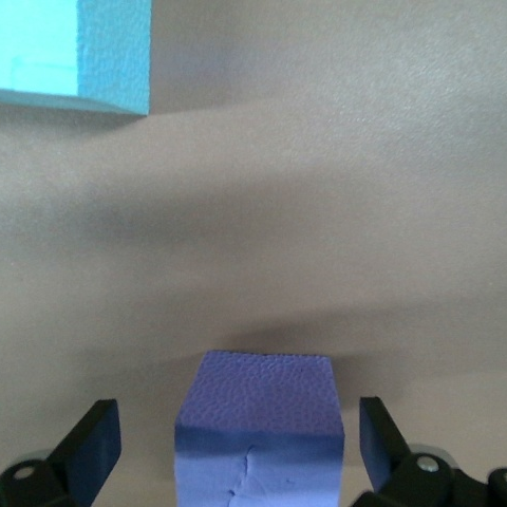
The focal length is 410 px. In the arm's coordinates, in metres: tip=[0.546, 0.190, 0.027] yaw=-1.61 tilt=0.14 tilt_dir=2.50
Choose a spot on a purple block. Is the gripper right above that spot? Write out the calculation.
Purple block: at (257, 428)
Going straight down, the gripper lands at: (240, 403)
Gap right in the image ≈ 0.010 m
Gap up in the image ≈ 0.012 m (measured parallel to the ground, though from here the point appears below the landing spot)
Image right, in the arm's axes = (cos(yaw), sin(yaw)) = (cos(-1.61), sin(-1.61)) = (-0.039, -0.999)
Image up, in the arm's axes = (-sin(yaw), cos(yaw)) = (0.999, -0.039)
Move = gap right * image right + gap up * image up = 0.010 * (-0.039, -0.999) + 0.012 * (0.999, -0.039) = (0.012, -0.010) m
Target = tip + move = (0.546, 0.190) + (0.012, -0.010) = (0.558, 0.180) m
Length of the move = sqrt(0.012^2 + (-0.010)^2) = 0.016 m
Lined up (within 0.02 m)? 0.016 < 0.02, so yes
